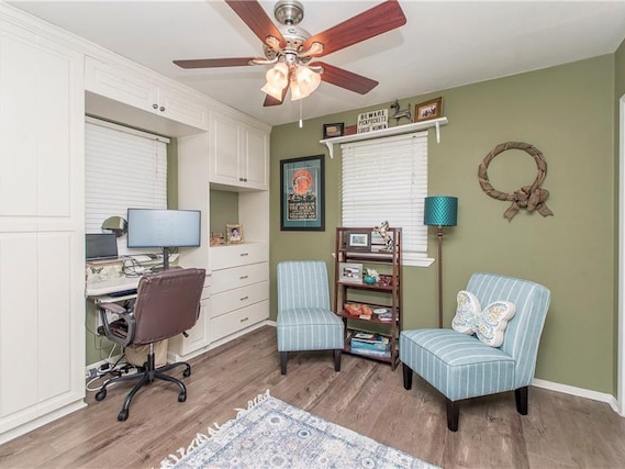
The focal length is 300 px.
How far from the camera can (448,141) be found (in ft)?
8.92

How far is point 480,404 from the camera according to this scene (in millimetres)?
2147

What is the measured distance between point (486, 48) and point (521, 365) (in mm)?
2128

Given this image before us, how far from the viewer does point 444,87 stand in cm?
269

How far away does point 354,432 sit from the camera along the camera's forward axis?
1819mm

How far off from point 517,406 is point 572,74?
2422 millimetres

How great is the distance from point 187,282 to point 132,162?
1.50 meters

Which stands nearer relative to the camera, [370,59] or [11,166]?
[11,166]

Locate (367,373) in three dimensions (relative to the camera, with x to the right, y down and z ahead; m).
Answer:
(0.46, 1.18, 2.55)

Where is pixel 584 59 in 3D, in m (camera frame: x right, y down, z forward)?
(1.97, -1.27, 2.24)

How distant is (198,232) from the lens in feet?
9.23

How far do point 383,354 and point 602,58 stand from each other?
2787 millimetres

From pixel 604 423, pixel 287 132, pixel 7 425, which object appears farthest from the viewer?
pixel 287 132

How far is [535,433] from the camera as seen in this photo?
1.86 metres

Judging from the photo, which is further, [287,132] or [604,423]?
[287,132]

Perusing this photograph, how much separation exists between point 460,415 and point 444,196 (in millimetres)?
1693

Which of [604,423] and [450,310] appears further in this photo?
[450,310]

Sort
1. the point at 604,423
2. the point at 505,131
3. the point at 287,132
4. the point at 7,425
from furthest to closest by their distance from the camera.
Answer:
the point at 287,132
the point at 505,131
the point at 604,423
the point at 7,425

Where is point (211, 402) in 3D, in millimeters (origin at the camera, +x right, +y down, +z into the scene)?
(-721, 1192, 2094)

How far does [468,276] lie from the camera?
8.69 ft

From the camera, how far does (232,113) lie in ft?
10.2

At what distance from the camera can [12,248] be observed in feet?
5.48

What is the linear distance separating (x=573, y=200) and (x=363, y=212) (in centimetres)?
166
